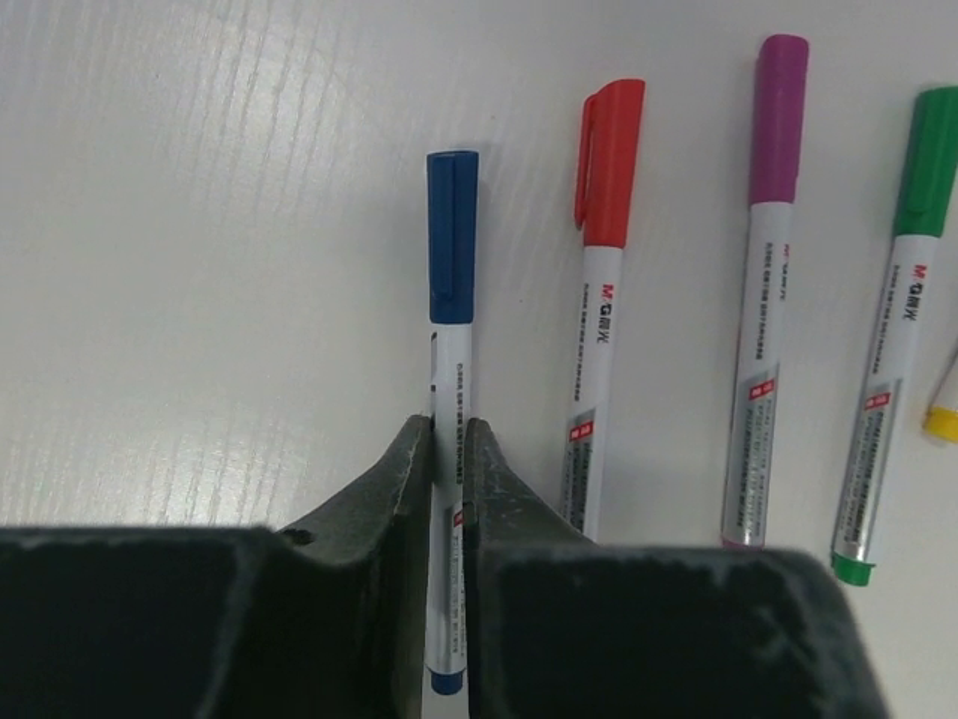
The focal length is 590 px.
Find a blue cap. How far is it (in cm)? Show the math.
Position in the image: (451, 171)
Endpoints: (452, 152), (452, 324)
Size in pixels = 324 - 152 = 172 px
Actual size ~ 4.1 cm
Distance = focal length * actual size / size in pixels = 590 * 4.1 / 172 = 14.1 cm
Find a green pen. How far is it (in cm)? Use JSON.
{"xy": [933, 146], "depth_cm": 15.5}
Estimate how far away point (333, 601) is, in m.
0.05
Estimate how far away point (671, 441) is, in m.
0.16
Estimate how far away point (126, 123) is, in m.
0.14
